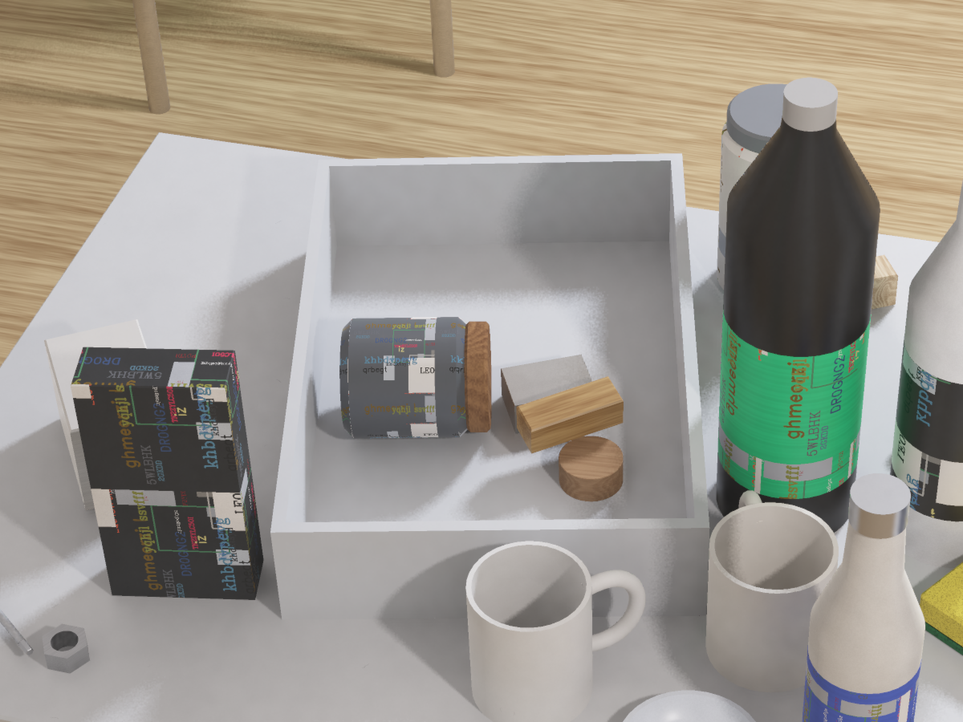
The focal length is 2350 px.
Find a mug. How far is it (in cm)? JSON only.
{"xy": [545, 655], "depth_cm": 132.9}
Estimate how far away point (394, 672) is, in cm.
141.0
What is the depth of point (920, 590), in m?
1.445
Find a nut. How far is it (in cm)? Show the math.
Pixel: (61, 641)
Edges: (61, 624), (70, 673)
Span in pixels = √((70 − 61)² + (673 − 624)²) = 50 px
Real span ≈ 3.2 cm
Depth = focal length × real span ÷ span in pixels = 2350 × 3.2 ÷ 50 = 150.4 cm
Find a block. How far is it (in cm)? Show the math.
Pixel: (570, 415)
Edges: (519, 431), (620, 398)
Span in pixels = √((620 − 519)² + (431 − 398)²) = 106 px
Real span ≈ 6.9 cm
Depth = focal length × real span ÷ span in pixels = 2350 × 6.9 ÷ 106 = 153.0 cm
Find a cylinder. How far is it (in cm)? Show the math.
Pixel: (591, 468)
Edges: (558, 468), (623, 468)
Span in pixels = 623 − 558 = 65 px
Real span ≈ 4.1 cm
Depth = focal length × real span ÷ span in pixels = 2350 × 4.1 ÷ 65 = 148.2 cm
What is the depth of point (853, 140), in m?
2.985
